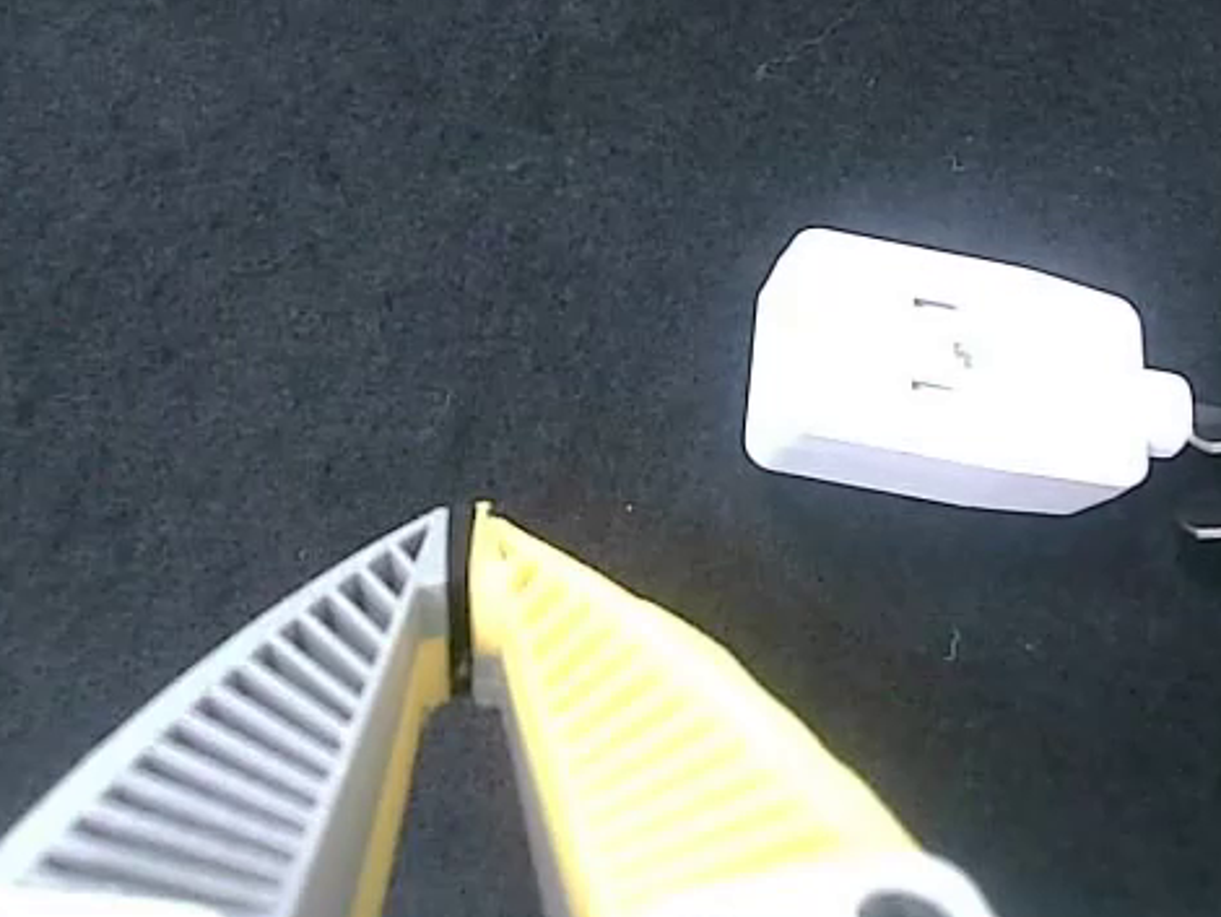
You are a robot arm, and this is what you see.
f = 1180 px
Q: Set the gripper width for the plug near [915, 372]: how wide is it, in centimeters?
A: 3.2 cm
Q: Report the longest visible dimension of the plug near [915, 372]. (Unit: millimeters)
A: 58 mm
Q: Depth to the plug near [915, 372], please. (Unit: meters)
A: 0.150 m
